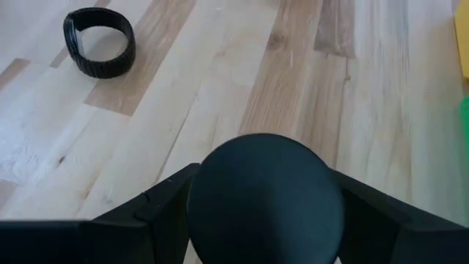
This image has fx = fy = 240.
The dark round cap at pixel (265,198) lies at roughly 0.07m from the camera.
